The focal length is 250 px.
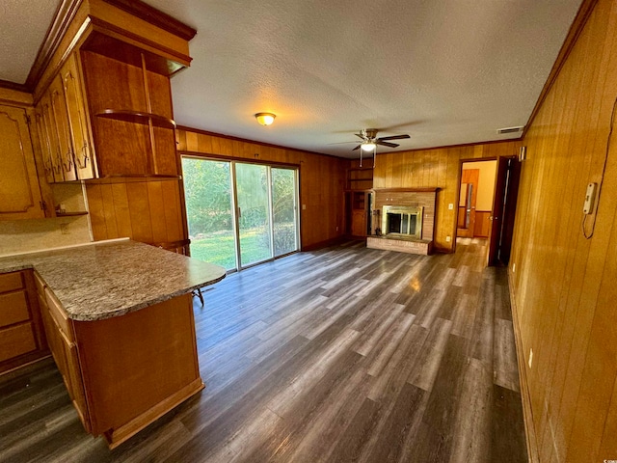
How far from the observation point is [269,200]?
5207 mm

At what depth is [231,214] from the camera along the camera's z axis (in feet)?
14.7

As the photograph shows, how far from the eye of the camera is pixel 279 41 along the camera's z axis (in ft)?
5.38

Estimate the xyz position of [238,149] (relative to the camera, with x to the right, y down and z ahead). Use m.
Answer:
(-1.26, -1.48, 4.43)

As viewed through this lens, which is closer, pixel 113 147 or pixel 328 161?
pixel 113 147

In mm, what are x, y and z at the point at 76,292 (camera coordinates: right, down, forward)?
(-1274, 336, 1355)

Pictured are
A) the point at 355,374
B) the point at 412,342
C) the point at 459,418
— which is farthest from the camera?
the point at 412,342

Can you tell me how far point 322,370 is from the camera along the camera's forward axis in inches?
80.8

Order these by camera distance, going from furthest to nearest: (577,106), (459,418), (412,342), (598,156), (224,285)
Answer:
1. (224,285)
2. (412,342)
3. (459,418)
4. (577,106)
5. (598,156)

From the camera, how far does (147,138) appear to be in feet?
5.35

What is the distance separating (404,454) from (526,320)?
156 cm

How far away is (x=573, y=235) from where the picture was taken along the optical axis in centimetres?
119

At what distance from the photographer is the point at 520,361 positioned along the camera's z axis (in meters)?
2.06

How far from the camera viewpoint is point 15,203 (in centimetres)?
218

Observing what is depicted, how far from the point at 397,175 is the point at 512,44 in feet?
14.8

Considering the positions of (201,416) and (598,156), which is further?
(201,416)

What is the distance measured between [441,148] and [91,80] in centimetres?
588

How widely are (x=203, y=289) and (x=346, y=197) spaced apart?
5147mm

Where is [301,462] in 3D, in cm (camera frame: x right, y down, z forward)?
(-4, 127, 135)

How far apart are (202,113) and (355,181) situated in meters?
5.26

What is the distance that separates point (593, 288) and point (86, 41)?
255 centimetres

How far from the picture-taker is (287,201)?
573cm
